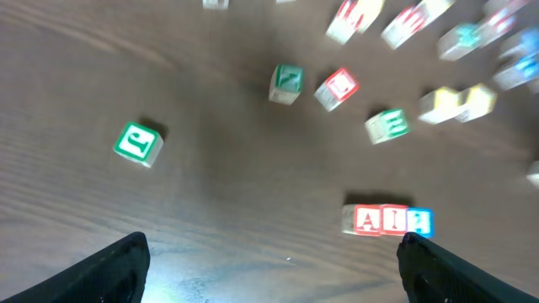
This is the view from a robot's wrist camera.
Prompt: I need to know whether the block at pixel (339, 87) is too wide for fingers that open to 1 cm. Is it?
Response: Yes.

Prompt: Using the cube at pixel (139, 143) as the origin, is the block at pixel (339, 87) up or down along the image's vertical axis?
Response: Up.

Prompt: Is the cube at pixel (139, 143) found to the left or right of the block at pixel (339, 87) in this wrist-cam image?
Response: Left.

